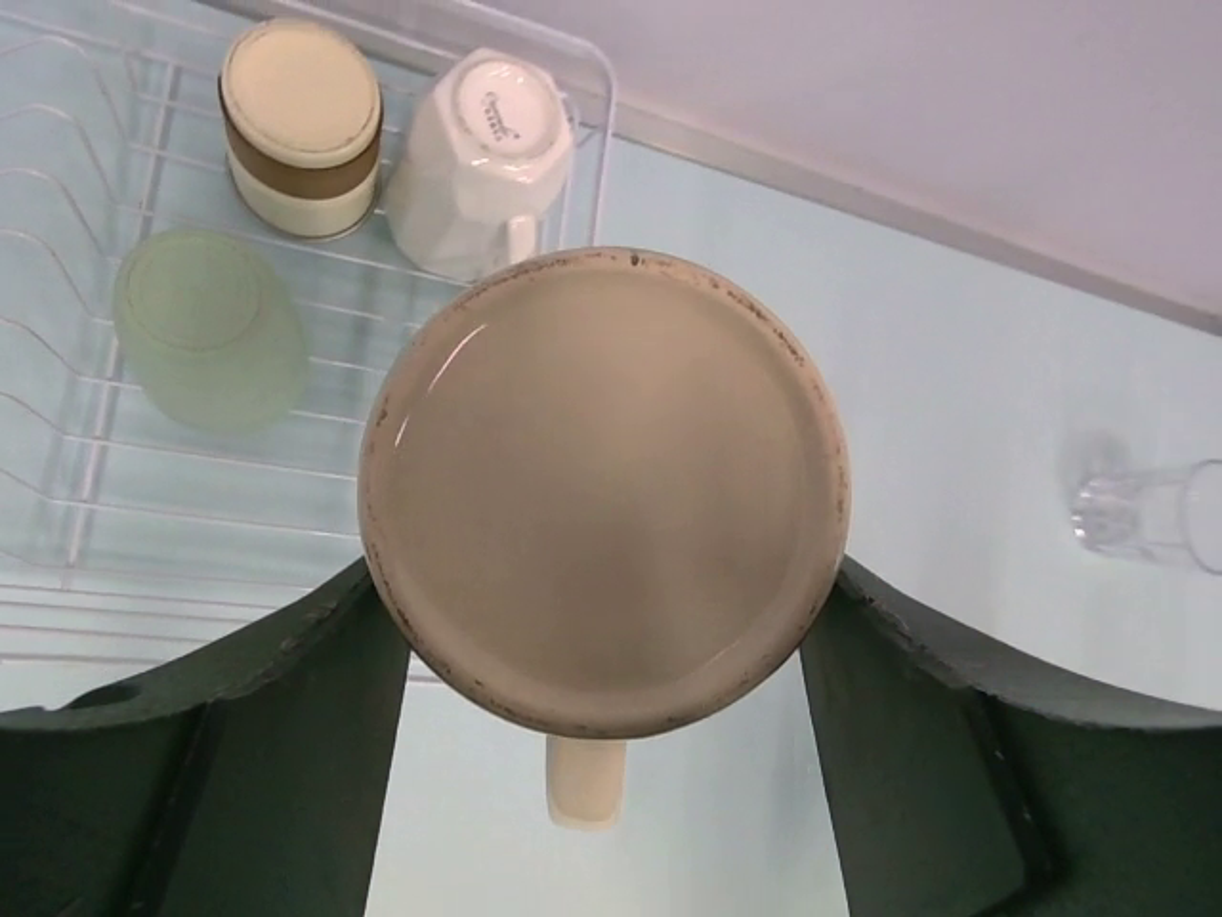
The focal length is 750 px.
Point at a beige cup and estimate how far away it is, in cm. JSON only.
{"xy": [602, 488], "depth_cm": 11.4}
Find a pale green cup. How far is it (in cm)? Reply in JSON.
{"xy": [210, 325], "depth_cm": 28.2}
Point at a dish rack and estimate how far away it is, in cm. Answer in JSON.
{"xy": [77, 478], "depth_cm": 36.7}
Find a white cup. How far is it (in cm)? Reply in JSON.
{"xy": [478, 163], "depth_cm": 32.4}
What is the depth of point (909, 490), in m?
0.547
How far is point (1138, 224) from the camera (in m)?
0.552
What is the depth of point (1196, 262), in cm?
60.2
